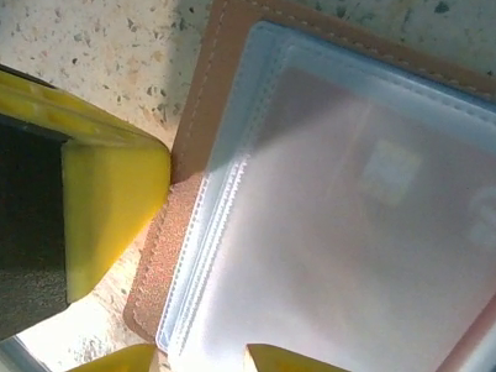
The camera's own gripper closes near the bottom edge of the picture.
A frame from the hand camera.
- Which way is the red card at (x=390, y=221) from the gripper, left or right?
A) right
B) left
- A
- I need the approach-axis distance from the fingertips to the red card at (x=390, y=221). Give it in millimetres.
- 9 millimetres
